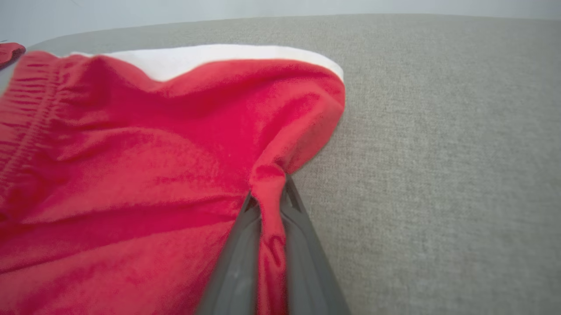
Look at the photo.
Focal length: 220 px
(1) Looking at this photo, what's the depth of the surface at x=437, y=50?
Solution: Roughly 157mm.
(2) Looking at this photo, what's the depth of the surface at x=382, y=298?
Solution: Roughly 77mm.
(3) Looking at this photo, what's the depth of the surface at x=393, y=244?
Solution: Roughly 86mm.
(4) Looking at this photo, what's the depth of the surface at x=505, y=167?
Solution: Roughly 95mm.
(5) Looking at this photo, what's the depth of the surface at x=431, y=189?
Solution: Roughly 95mm.
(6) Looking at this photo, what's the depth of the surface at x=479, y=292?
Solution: Roughly 73mm.
